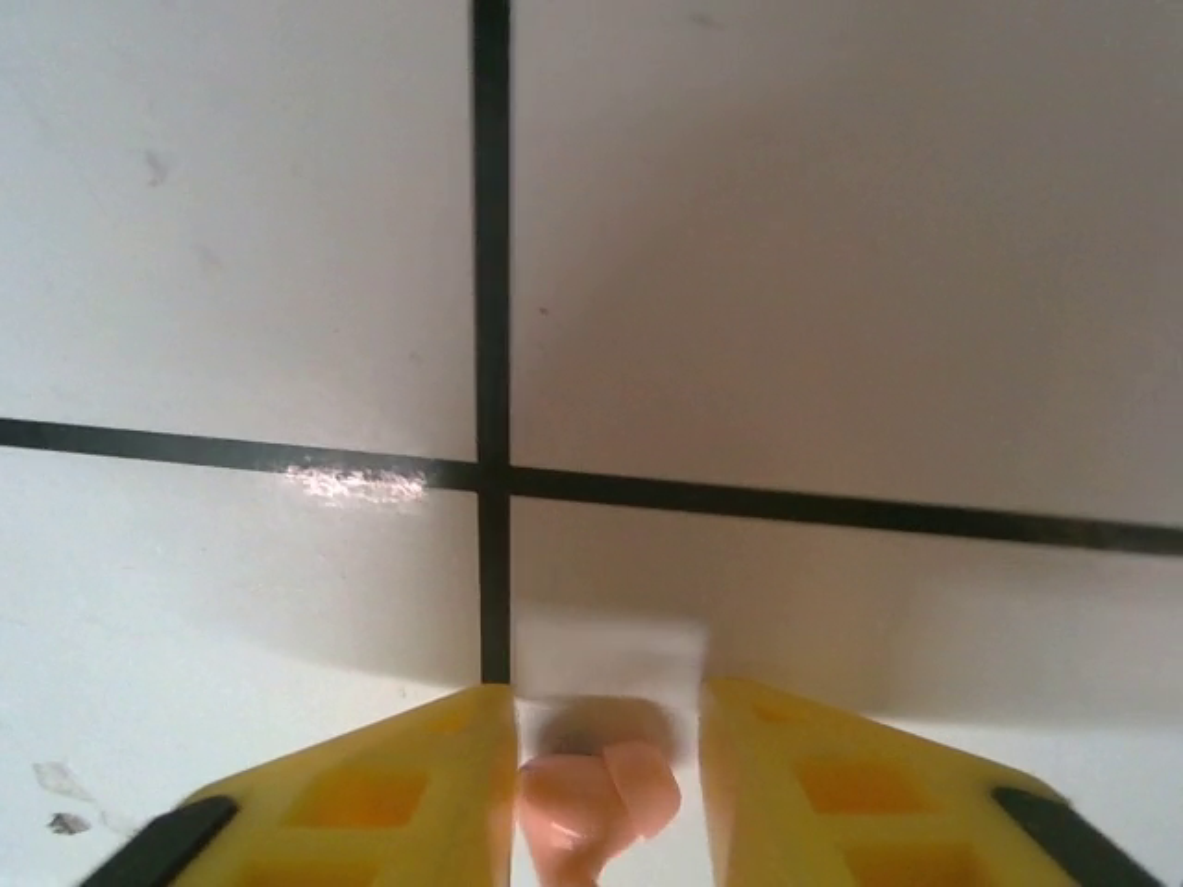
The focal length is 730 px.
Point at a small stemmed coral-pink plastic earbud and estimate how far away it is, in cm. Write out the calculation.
Pixel: (585, 804)
Edges: (522, 828), (678, 802)
Span in the image = √((678 − 522)² + (828 − 802)²) = 158 px
Physical span ≈ 2.0 cm
Distance from the camera = focal length × physical span ÷ span in the image = 730 × 2.0 ÷ 158 = 9.2 cm
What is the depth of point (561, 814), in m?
0.089
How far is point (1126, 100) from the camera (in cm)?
6.4
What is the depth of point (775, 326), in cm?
7.5
